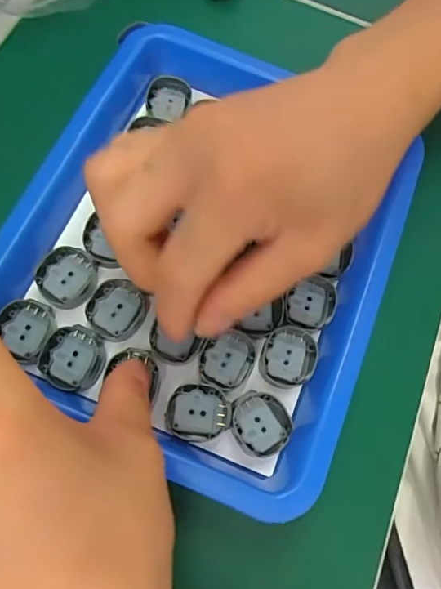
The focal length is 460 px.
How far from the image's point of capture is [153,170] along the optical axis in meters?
0.158

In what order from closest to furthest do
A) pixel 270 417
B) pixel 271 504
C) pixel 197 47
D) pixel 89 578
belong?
1. pixel 89 578
2. pixel 271 504
3. pixel 270 417
4. pixel 197 47

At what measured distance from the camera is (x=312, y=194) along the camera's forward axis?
14.7cm

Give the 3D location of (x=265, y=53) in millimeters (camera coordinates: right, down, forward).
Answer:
(32, -175, 333)

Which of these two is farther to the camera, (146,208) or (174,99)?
(174,99)

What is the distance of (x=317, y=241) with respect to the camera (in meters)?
0.162

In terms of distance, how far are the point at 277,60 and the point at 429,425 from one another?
0.275 meters

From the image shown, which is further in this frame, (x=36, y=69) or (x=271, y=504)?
(x=36, y=69)

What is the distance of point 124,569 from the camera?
0.391 feet

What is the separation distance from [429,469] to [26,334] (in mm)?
259

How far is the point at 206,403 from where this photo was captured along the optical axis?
0.209 m

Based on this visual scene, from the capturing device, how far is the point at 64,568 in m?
0.115

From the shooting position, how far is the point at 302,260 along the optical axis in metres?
0.167

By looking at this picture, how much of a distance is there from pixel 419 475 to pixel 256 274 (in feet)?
0.704

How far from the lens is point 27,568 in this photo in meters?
0.113

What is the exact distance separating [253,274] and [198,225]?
0.034 meters

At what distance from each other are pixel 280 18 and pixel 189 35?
94mm

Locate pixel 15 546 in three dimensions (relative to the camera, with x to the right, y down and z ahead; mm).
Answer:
(-52, 64, 115)

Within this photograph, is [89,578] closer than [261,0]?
Yes

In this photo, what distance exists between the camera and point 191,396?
209mm

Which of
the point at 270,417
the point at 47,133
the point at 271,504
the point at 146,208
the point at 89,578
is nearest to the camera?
the point at 89,578

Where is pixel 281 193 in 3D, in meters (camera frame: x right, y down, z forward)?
(0.019, -0.031, 0.142)

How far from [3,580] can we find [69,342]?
0.109 metres
